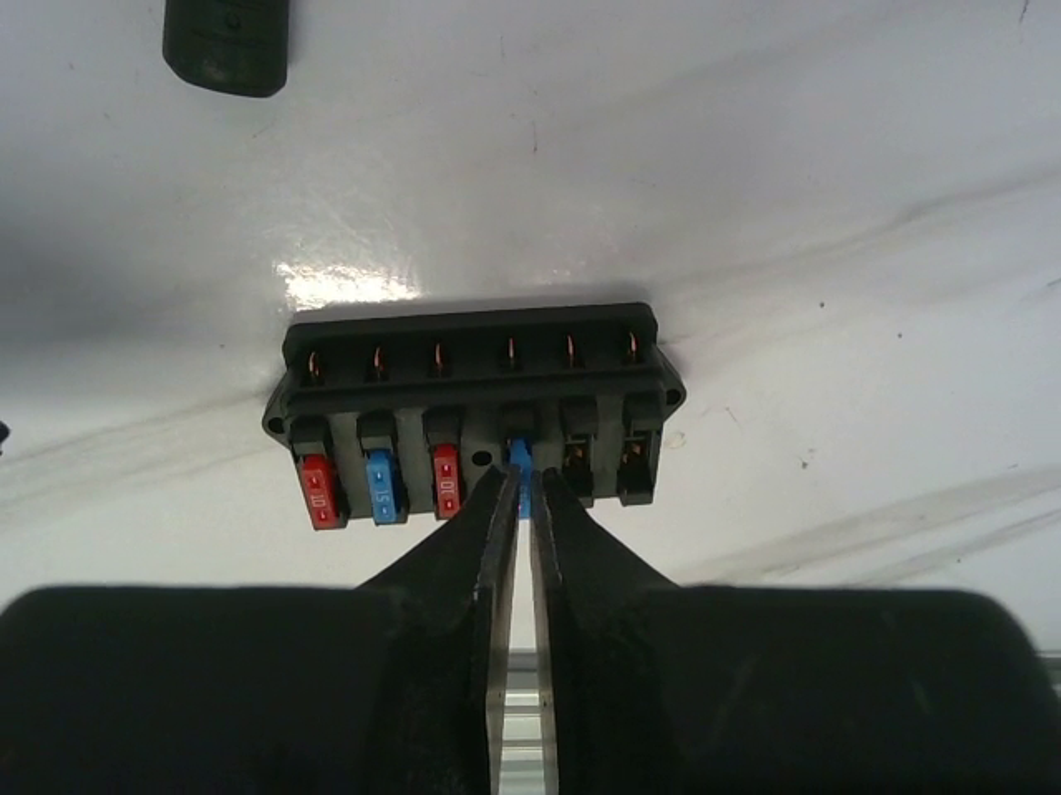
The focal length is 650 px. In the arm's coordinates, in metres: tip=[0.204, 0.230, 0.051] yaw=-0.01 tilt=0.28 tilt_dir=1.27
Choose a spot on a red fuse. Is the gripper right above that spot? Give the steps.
Red fuse: pixel (315, 471)
Where the gripper would land: (508, 455)
Error right in the image ≈ -0.044 m
Error up in the image ≈ 0.002 m
Image right, in the arm's axes = (cos(yaw), sin(yaw)) = (cos(-0.01), sin(-0.01)) = (1.000, -0.010)
Image up, in the arm's axes = (-sin(yaw), cos(yaw)) = (0.010, 1.000)
Move = error right × image right + error up × image up = -0.044 × (1.000, -0.010) + 0.002 × (0.010, 1.000) = (-0.044, 0.002) m
Goal = tip + move = (0.204, 0.230) + (-0.044, 0.002) = (0.160, 0.232) m
Length of the move = √((-0.044)² + 0.002²) = 0.044 m
Lined up (within 0.02 m)? 0.044 ≥ 0.02, so no
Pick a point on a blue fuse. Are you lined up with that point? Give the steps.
Blue fuse: pixel (377, 464)
Where the gripper would land: (508, 455)
Error right in the image ≈ -0.030 m
Error up in the image ≈ 0.003 m
Image right, in the arm's axes = (cos(yaw), sin(yaw)) = (cos(-0.01), sin(-0.01)) = (1.000, -0.010)
Image up, in the arm's axes = (-sin(yaw), cos(yaw)) = (0.010, 1.000)
Move = error right × image right + error up × image up = -0.030 × (1.000, -0.010) + 0.003 × (0.010, 1.000) = (-0.030, 0.003) m
Goal = tip + move = (0.204, 0.230) + (-0.030, 0.003) = (0.174, 0.233) m
Length of the move = √((-0.030)² + 0.003²) = 0.030 m
Lined up (within 0.02 m)? 0.030 ≥ 0.02, so no
